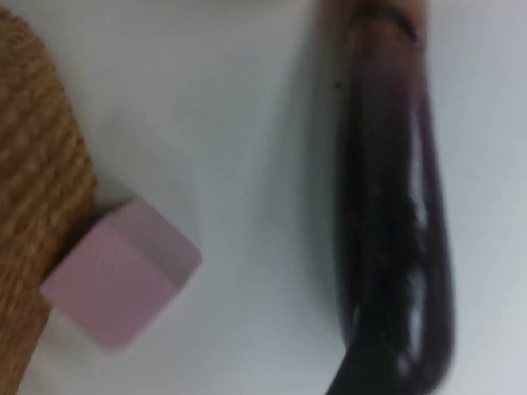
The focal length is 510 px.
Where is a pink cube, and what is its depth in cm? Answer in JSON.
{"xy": [119, 274], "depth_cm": 16.9}
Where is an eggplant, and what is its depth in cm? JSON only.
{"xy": [393, 216], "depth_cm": 16.8}
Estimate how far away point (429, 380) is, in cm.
18.2
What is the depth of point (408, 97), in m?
0.170
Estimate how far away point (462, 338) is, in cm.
21.0
